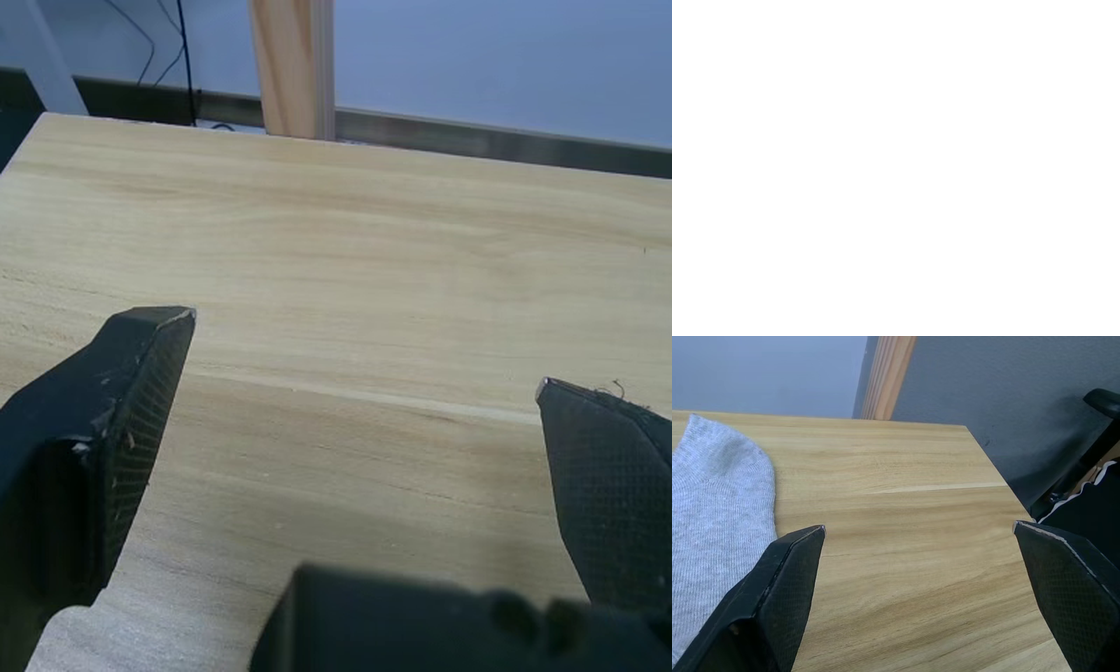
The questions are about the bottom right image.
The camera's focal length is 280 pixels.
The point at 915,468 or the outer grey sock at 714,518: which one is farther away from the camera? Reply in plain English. Looking at the point at 915,468 and the outer grey sock at 714,518, the one further back is the point at 915,468.
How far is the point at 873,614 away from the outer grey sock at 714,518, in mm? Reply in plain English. The segment joining the point at 873,614 and the outer grey sock at 714,518 has a length of 111 millimeters.
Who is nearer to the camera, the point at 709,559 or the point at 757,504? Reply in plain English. The nearer to the camera, of the point at 709,559 and the point at 757,504, is the point at 709,559.
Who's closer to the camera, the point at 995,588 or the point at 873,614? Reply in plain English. Out of the point at 995,588 and the point at 873,614, closest to the camera is the point at 873,614.
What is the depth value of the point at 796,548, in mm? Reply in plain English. From the viewpoint of this photo, the point at 796,548 is 77 millimeters away.
